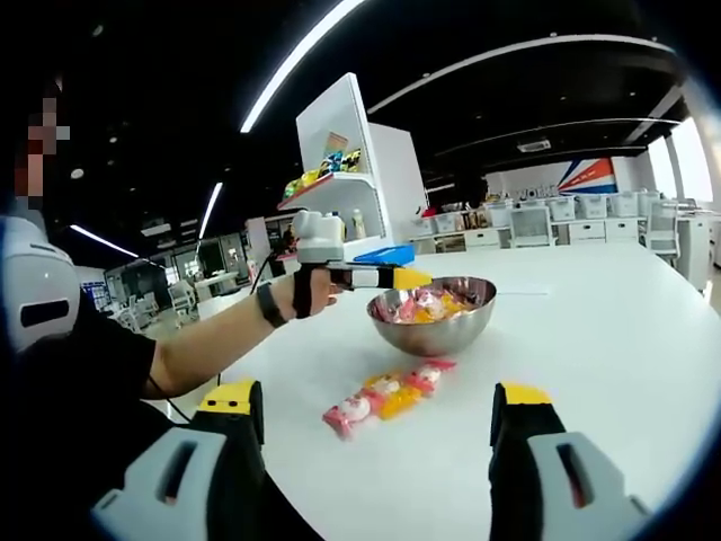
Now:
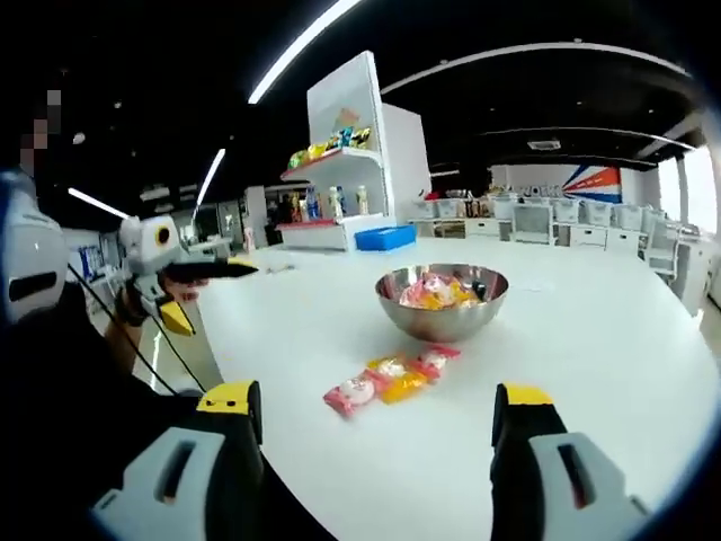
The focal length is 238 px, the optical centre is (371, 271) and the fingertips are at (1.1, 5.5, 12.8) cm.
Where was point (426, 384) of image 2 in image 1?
[421, 398]
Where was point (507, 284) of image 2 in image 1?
[495, 290]
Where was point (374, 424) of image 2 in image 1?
[371, 440]
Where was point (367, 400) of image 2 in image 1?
[364, 417]
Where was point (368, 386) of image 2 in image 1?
[364, 403]
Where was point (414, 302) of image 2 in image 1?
[405, 319]
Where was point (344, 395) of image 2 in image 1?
[341, 412]
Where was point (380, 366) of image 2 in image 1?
[376, 384]
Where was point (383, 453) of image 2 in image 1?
[378, 468]
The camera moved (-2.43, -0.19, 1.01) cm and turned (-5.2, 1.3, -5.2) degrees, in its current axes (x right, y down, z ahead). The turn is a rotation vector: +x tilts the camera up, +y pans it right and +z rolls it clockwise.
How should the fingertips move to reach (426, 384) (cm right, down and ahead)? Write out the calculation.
In image 1: (421, 398)
Lens distortion: noticeable, but triangulation still works here
Corrected for the turn = (421, 398) rotated by (5.2, -1.3, 5.2) degrees = (403, 375)
Disparity in x = 403 - 426 = -23 px
Pixels from centre = 403 - 371 = 32 px
Depth = (focal length · move right - pixels from centre · move ahead) / disparity = (238 · (-2.43) - 32 · 1.01) / (-23) = (-578.34 - 32.32) / (-23) = -610.66 / (-23) = 26.6 cm
Right of the camera ≈ 6.8 cm
Down from the camera ≈ 14.1 cm
Offset = (right, down, depth) - fingertips = (6.8, 14.1, 26.6) - (1.1, 5.5, 12.8) = (5.7, 8.6, 13.8) cm
Between the fingers? no
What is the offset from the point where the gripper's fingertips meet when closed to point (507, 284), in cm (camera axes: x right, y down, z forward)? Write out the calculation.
In image 1: (495, 290)
Lens distortion: too large to triangulate
Estimated depth ≈ 29.8 cm
Right of the camera ≈ 19.3 cm
Down from the camera ≈ 1.9 cm
Offset = (right, down, depth) - fingertips = (19.3, 1.9, 29.8) - (1.1, 5.5, 12.8) = (18.2, -3.6, 17.0) cm
Between the fingers? no
